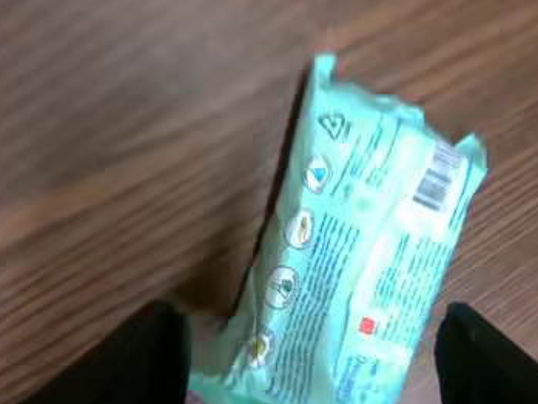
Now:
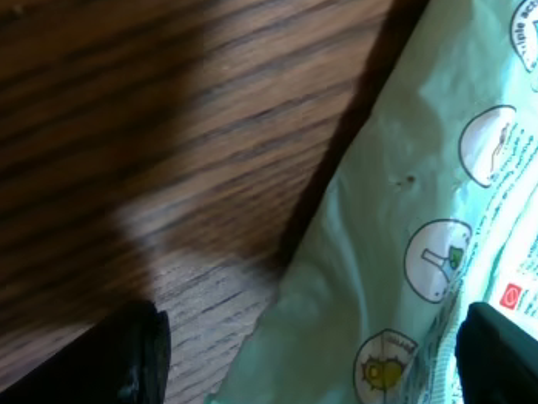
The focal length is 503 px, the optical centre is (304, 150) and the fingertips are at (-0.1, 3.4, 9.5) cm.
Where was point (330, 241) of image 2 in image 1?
[250, 295]
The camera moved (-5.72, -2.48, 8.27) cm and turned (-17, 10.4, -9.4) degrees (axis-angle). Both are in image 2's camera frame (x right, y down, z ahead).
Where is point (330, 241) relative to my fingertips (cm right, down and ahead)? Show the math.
In image 1: (250, 295)
Lens distortion: small
Without the rotation = (250, 295) rotated by (17, -10.4, 9.4) degrees = (147, 127)
Shift in x = 147 − 330 = -183 px
Pixels from centre = 147 − 304 = -157 px
Depth = (focal length × move right − pixels from centre × move ahead) ÷ shift = (503 × (-5.72) − (-157) × 8.27) ÷ (-183) = (-2877.16 − (-1298.39)) ÷ (-183) = -1578.77 ÷ (-183) = 8.6 cm
Right of the camera = (x − centre x) × depth ÷ focal length = (330 − 304) × 8.6 ÷ 503 = 0.4 cm
Down from the camera = (y − centre y) × depth ÷ focal length = (241 − 150) × 8.6 ÷ 503 = 1.6 cm
From the fingertips = (right, down, depth) − fingertips = (0.4, 1.6, 8.6) − (-0.1, 3.4, 9.5) = (0.5, -1.8, -0.9) cm
Between the fingers? no
